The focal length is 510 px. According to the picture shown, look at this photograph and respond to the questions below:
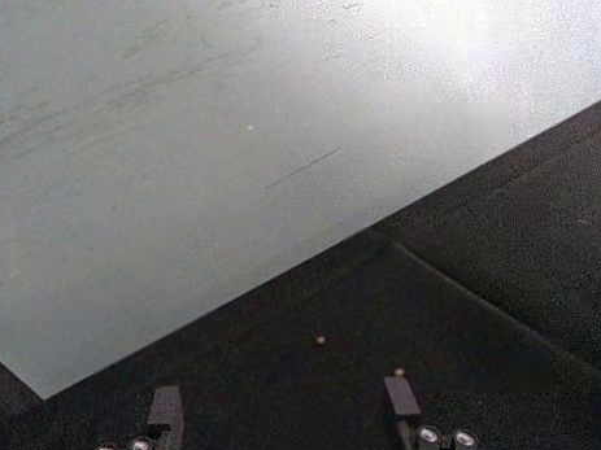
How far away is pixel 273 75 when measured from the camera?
671 mm

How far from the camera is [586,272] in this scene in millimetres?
336

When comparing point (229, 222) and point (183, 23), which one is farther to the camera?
point (229, 222)

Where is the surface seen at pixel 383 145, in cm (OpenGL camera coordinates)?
(12.4, 12.0, -77.9)

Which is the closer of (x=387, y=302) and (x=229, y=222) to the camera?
(x=387, y=302)

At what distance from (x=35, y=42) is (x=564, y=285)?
22.35 inches

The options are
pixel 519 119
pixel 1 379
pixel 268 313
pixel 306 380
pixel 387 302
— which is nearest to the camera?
pixel 306 380

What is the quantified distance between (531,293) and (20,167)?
21.88 inches

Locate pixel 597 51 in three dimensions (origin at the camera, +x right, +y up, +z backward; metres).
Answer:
(0.503, 0.296, -0.885)

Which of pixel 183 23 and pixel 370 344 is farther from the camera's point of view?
pixel 183 23

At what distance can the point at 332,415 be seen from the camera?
30.3 cm

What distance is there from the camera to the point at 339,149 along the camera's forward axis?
75.1 cm

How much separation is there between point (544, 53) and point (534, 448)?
75.3 centimetres

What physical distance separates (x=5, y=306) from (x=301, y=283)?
1.477 feet

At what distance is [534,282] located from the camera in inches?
13.46

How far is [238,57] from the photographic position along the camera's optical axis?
0.644 meters

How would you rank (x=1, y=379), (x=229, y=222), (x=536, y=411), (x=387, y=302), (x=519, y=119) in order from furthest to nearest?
(x=519, y=119)
(x=229, y=222)
(x=1, y=379)
(x=387, y=302)
(x=536, y=411)

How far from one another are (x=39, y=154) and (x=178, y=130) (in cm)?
17.1

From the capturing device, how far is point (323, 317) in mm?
373

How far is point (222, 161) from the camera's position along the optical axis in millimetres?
686

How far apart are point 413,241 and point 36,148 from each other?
45.3 centimetres

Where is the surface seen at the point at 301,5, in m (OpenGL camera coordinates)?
(0.002, 0.286, -0.653)

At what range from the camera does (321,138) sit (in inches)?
28.84
